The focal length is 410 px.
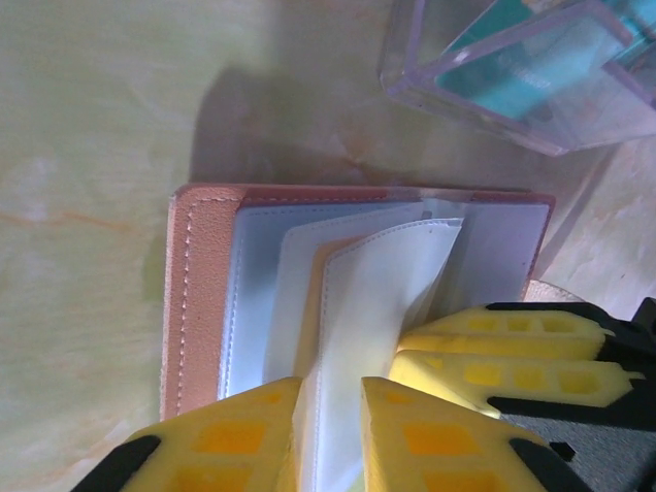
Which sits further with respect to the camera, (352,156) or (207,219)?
(352,156)

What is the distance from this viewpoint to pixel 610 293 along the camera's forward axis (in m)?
0.281

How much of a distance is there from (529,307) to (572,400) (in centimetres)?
5.1

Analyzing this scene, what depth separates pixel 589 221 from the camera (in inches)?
8.55

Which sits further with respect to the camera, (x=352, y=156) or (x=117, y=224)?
(x=352, y=156)

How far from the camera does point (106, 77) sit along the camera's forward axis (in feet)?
0.235

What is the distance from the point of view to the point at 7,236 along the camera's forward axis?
0.071m

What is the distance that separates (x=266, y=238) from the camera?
9.3 cm

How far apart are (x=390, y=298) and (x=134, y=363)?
70 millimetres

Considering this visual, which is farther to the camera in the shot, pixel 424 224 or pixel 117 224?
pixel 424 224

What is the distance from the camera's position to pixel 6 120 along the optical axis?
66mm

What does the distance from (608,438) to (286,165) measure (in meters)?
0.096

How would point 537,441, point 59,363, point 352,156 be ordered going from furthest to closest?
point 352,156 > point 59,363 > point 537,441

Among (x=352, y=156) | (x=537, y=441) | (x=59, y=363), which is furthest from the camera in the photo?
(x=352, y=156)

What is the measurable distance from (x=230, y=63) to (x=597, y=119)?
0.122 m

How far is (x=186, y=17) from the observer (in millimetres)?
75

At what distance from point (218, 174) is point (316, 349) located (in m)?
0.048

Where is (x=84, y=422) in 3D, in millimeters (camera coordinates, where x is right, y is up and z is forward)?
(-55, -40, 90)

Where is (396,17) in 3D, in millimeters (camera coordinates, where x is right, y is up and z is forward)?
(18, 58, 103)

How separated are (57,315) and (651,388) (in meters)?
0.137

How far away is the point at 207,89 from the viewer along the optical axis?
82 mm

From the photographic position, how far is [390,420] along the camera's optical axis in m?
0.069

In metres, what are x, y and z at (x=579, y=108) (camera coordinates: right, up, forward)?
(0.081, 0.044, 0.129)
